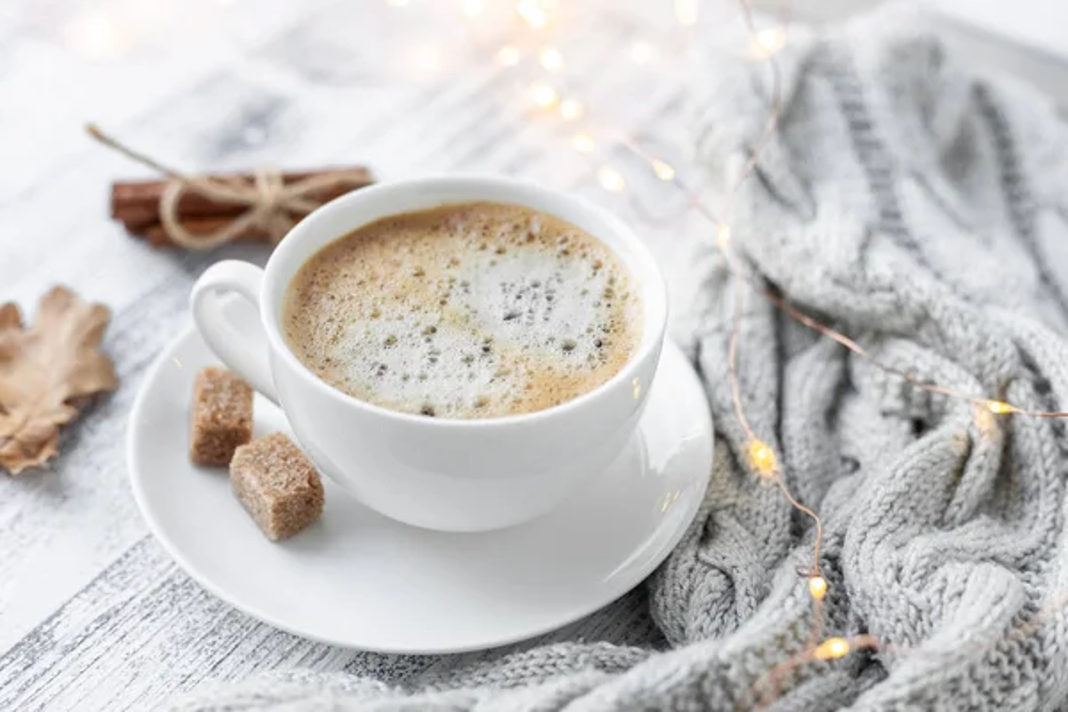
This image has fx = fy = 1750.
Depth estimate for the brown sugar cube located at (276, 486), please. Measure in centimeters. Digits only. 44.0
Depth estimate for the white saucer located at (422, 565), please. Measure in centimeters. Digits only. 44.0
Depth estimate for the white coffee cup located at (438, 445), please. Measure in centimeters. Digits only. 41.1
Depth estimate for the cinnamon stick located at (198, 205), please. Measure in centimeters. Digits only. 55.9
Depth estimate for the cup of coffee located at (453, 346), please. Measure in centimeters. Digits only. 44.3
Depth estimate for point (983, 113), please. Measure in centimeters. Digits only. 61.4
